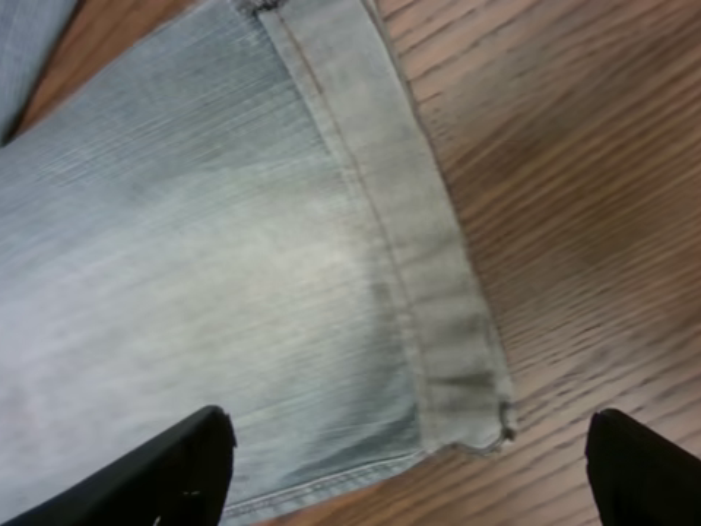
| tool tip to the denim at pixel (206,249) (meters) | 0.138 |
